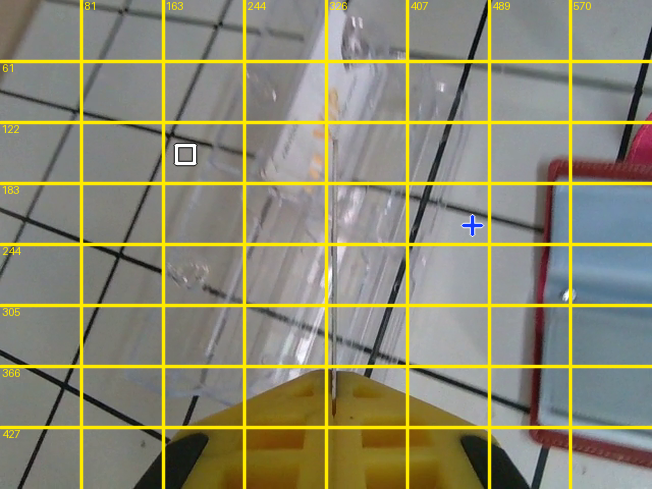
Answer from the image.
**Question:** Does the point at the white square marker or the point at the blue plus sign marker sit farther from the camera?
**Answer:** point at the white square marker

